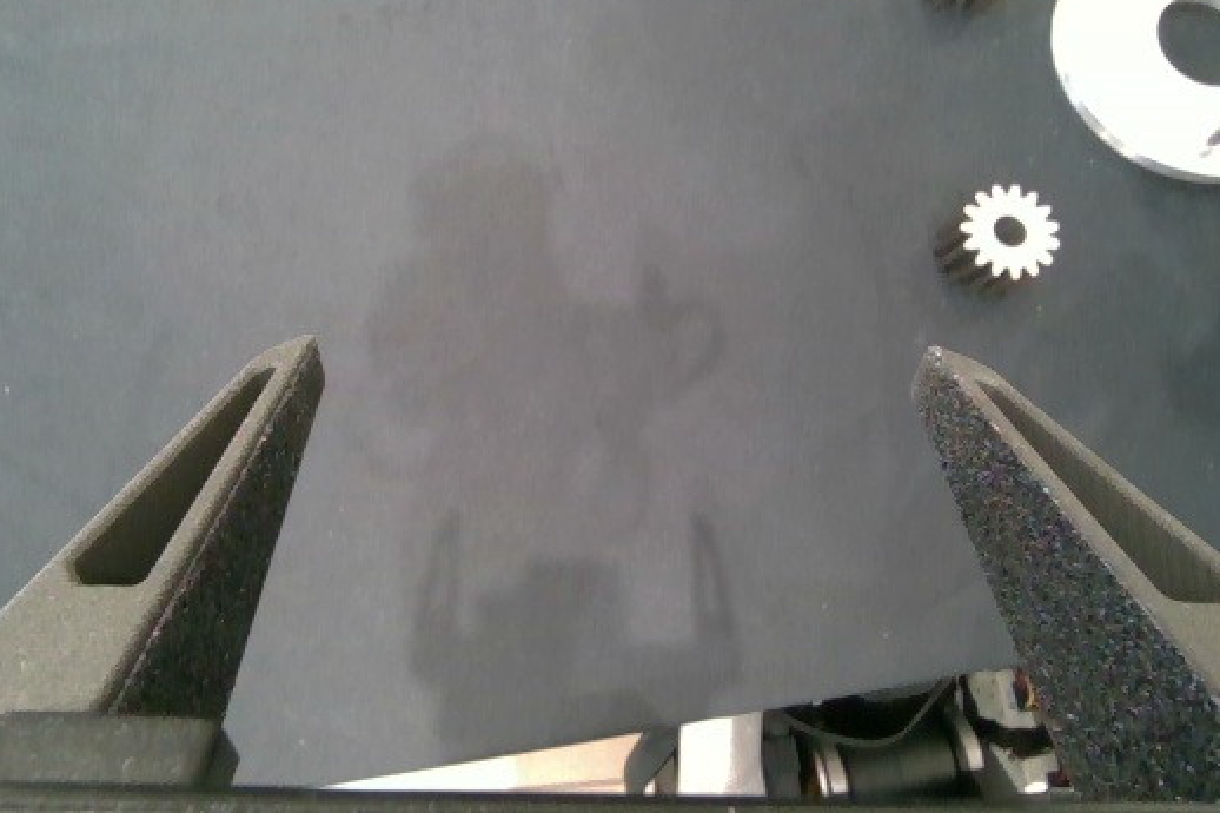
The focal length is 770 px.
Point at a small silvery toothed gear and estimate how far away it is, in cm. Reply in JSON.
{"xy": [992, 255], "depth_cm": 32.2}
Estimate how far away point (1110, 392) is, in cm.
33.8
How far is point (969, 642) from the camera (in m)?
0.320
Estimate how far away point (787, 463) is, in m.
0.333
